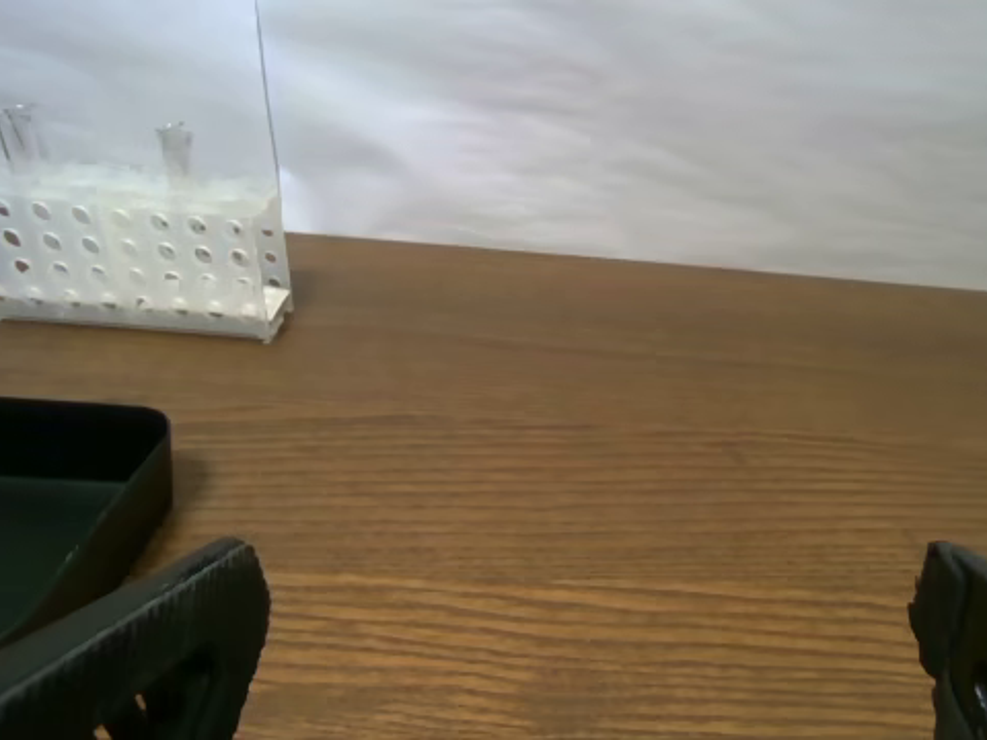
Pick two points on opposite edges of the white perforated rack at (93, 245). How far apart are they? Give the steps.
Physical span ~ 9.9 cm
Edge pixels: (107, 324), (119, 170)
Apparent span = sqrt((119 - 107)**2 + (324 - 170)**2) = 154 px
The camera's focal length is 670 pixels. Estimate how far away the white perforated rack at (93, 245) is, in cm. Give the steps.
Distance = focal length * physical span / apparent span = 670 * 9.9 / 154 = 43.1 cm
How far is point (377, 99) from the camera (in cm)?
54.9
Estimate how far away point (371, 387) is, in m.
0.420
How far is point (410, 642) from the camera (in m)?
0.275
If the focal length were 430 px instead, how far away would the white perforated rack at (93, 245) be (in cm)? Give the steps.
Distance = focal length * physical span / apparent span = 430 * 9.9 / 154 = 27.6 cm
